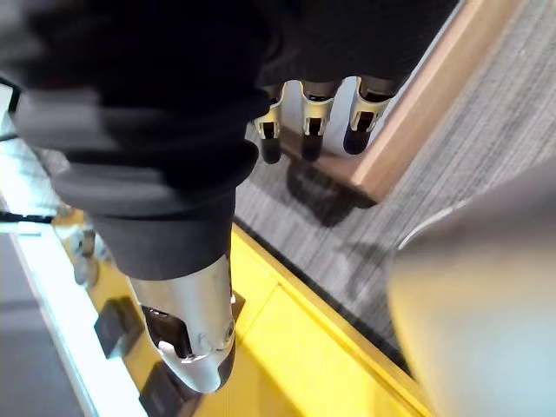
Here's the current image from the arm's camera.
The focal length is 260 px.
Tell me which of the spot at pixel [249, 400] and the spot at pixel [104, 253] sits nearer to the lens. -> the spot at pixel [249, 400]
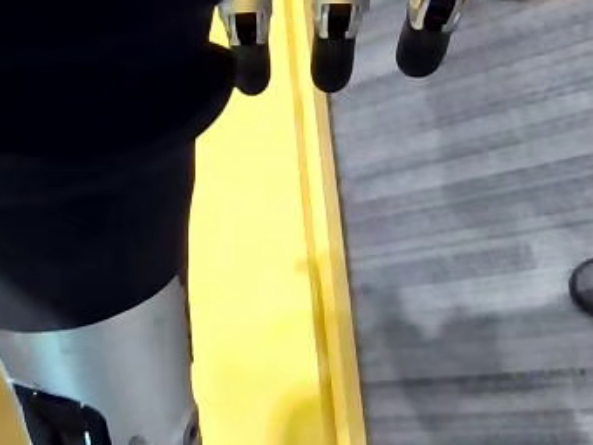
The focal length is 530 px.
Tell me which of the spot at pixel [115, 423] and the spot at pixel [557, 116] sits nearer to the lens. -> the spot at pixel [115, 423]
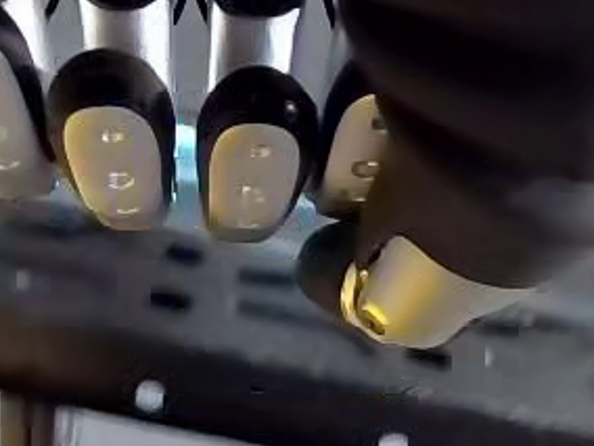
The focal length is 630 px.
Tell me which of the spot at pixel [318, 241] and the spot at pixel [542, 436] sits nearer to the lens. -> the spot at pixel [318, 241]
